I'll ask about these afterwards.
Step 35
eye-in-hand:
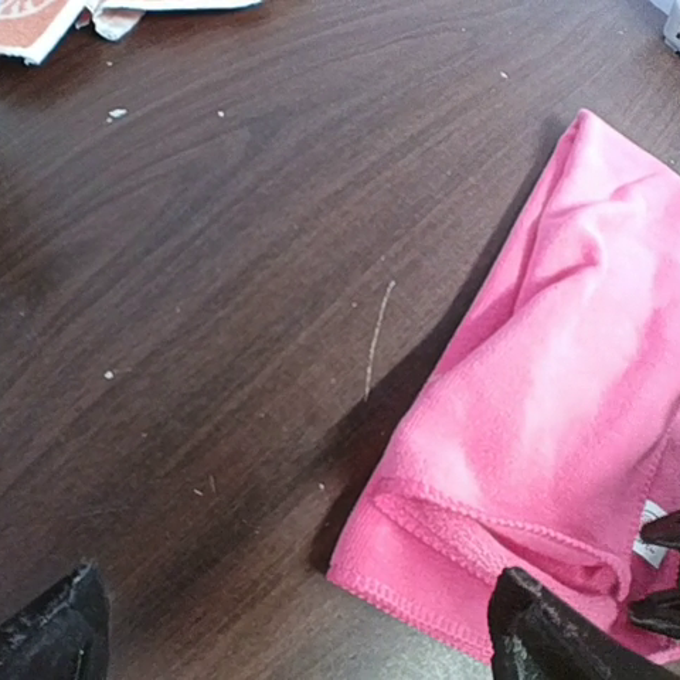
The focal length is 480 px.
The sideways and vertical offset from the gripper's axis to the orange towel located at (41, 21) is 149 mm left and 178 mm up.
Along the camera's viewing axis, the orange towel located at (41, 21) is 202 mm out.
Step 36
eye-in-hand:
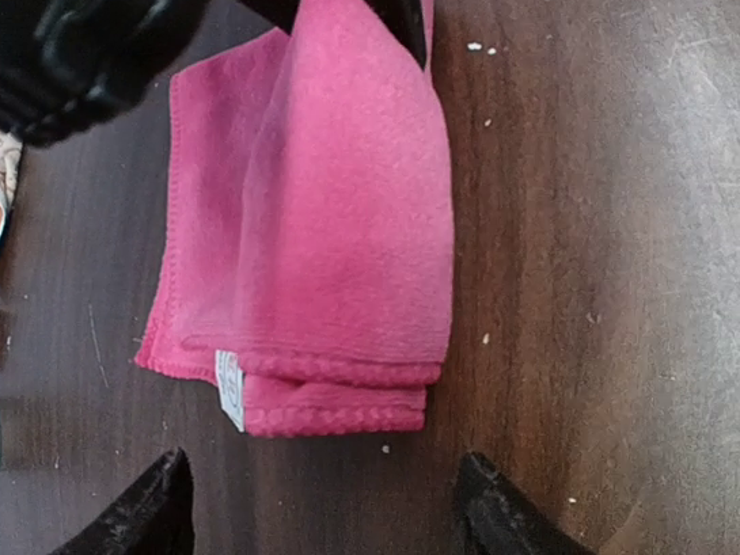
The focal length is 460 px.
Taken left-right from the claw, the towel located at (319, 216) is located 1 mm left.
